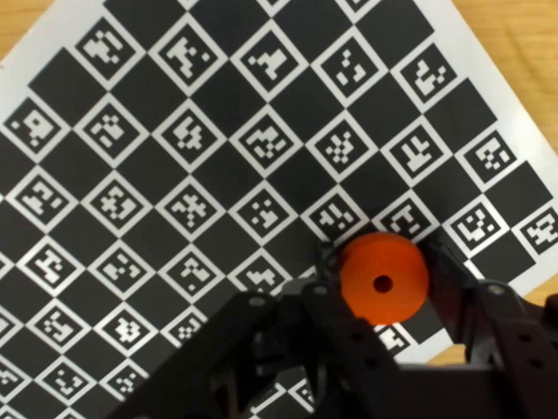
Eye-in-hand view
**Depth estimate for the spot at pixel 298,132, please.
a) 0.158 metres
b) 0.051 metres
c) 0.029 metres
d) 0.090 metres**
a

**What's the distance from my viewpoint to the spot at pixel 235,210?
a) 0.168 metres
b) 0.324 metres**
a

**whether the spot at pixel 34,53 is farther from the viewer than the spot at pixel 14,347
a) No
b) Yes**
a

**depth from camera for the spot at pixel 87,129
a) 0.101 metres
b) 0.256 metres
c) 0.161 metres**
c

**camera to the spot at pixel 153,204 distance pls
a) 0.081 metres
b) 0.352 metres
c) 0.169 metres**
c

